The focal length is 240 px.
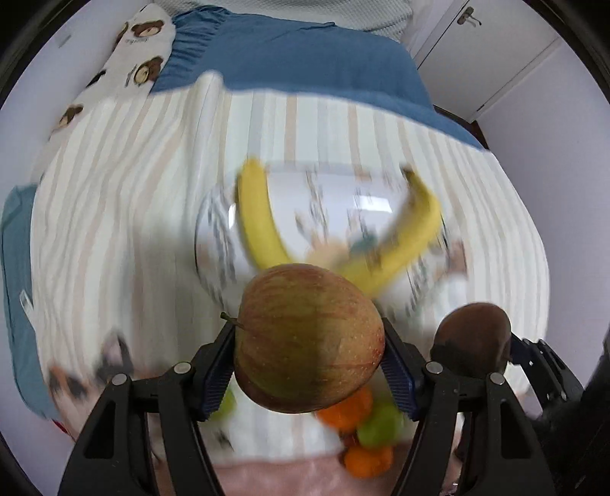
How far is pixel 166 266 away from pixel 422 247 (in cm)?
25.6

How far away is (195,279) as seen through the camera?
207 millimetres

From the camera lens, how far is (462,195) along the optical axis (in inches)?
10.85

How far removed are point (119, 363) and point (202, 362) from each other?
7.43 inches

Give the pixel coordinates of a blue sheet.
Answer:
[290, 57]

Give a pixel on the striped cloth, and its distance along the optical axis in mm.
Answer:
[126, 214], 183 mm

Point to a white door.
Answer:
(488, 53)

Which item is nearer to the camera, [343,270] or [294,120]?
[343,270]

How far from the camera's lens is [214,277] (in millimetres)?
221

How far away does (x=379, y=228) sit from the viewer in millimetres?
253

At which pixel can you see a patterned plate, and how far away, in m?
[343, 206], 0.252 m

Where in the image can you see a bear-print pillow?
[130, 73]

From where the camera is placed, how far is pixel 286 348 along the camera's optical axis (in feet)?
0.245

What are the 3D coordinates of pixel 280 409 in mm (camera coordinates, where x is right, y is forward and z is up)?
(-11, 81, -61)

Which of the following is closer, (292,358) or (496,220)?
(292,358)

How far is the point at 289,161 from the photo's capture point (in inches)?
10.00

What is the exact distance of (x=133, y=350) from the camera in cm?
17.4

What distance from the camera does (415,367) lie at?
72 mm

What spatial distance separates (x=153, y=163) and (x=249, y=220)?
140 millimetres

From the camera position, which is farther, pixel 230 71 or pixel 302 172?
pixel 230 71

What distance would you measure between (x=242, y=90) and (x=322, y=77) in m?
0.648

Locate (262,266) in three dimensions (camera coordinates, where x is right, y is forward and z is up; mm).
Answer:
(-42, 213, -7)

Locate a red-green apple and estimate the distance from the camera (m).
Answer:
(307, 336), 0.076 m
